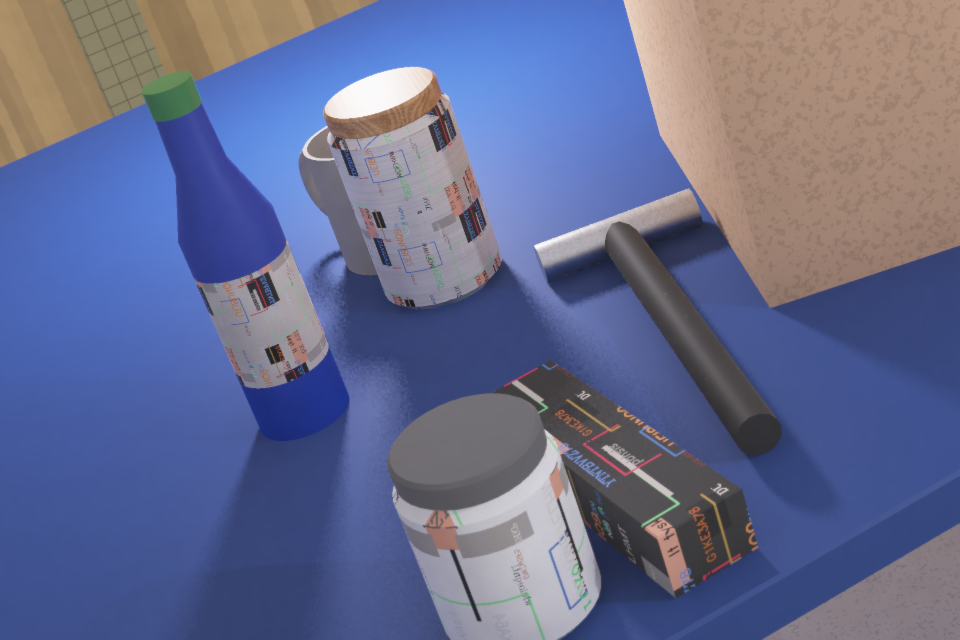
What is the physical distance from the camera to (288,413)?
0.998 metres

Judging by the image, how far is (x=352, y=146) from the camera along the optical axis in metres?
1.049

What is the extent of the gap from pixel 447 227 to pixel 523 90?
366mm

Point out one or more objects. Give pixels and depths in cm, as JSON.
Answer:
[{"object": "box", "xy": [639, 484], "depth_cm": 79.4}, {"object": "jar", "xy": [412, 188], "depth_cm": 105.5}]

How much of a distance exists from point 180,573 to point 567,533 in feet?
0.883

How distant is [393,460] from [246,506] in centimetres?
23.2

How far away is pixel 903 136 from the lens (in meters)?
0.933

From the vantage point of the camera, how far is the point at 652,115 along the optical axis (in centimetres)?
127.6

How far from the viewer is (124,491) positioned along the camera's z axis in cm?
101.6

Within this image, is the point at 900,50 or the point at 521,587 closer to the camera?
the point at 521,587

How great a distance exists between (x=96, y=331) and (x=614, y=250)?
0.426 metres

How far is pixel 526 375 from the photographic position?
0.916 metres

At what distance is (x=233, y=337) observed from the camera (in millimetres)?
977

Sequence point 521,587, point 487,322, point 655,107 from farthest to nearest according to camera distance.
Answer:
point 655,107, point 487,322, point 521,587

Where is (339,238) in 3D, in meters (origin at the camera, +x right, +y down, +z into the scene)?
(-0.102, -0.059, 1.181)

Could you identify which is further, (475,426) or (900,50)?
(900,50)

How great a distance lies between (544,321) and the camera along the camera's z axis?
3.419 ft

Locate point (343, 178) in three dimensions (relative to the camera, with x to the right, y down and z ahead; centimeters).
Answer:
(-9.0, -9.4, 107.7)
